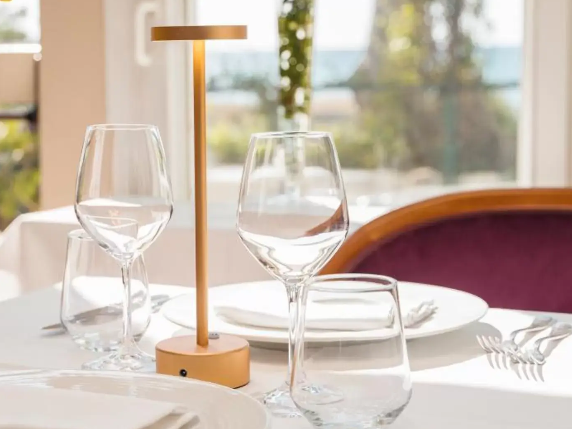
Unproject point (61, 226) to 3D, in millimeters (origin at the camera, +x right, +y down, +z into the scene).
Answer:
(-401, 21, 2083)

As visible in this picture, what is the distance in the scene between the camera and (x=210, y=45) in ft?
8.50

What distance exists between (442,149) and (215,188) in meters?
0.50

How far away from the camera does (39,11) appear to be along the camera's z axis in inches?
105

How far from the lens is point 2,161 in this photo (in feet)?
9.60

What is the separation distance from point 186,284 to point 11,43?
111 centimetres

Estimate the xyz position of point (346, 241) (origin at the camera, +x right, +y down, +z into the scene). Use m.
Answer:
(0.08, 0.04, 1.58)

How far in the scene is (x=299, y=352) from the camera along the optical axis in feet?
2.56

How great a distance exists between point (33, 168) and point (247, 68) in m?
0.64

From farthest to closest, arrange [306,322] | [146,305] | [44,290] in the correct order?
[44,290] → [146,305] → [306,322]

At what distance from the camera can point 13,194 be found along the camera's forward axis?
294 centimetres

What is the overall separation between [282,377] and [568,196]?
0.71 metres

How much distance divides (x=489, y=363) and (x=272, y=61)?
1741mm

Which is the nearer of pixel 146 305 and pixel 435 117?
pixel 146 305

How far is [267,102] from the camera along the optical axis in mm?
2668

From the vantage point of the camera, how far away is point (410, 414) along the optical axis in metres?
0.87

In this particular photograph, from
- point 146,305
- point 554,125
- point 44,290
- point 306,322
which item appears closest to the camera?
point 306,322

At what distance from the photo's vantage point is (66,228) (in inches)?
81.3

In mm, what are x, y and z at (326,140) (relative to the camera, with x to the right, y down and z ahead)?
(30, -55, 889)

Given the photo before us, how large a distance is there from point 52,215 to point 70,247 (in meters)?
1.19

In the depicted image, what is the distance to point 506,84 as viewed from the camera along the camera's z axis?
2.45 m

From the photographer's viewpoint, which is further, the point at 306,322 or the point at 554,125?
the point at 554,125
